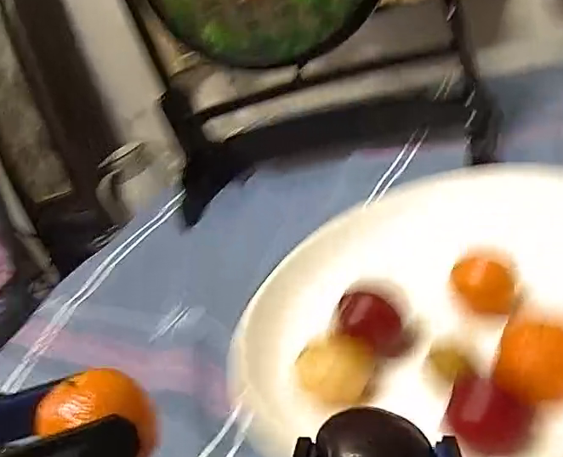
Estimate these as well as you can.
### Quick one: depth of the spot at (x=333, y=275)? Tell me briefly.
It's about 352 millimetres away.

### Quick one: depth of the spot at (x=433, y=76)? Tell me briefly.
It's about 1124 millimetres away.

### Quick one: depth of the spot at (x=160, y=55)? Tell me briefly.
It's about 596 millimetres away.

